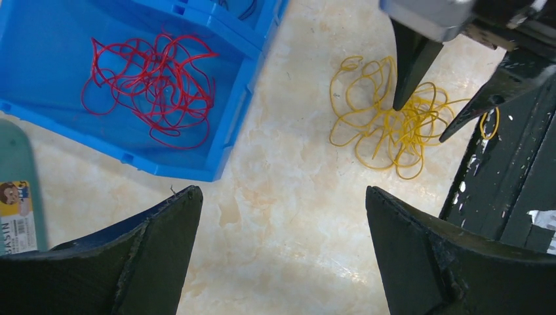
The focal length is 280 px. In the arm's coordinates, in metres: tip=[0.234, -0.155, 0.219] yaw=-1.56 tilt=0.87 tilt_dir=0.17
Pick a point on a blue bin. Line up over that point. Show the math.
Blue bin: pixel (49, 29)
Going straight down, the gripper lands at: (312, 170)
Error right in the picture ≈ -0.276 m
Error up in the picture ≈ 0.154 m
Picture right, in the arm's axes = (cos(yaw), sin(yaw)) = (cos(-1.56), sin(-1.56)) = (0.011, -1.000)
Picture up, in the arm's axes = (-sin(yaw), cos(yaw)) = (1.000, 0.011)
Move = error right × picture right + error up × picture up = -0.276 × (0.011, -1.000) + 0.154 × (1.000, 0.011) = (0.151, 0.278) m
New position = tip + move = (0.234, -0.155) + (0.151, 0.278) = (0.385, 0.123) m
Length of the move = √(0.151² + 0.278²) = 0.316 m
Already lined up (within 0.02 m)? 0.316 ≥ 0.02, so no
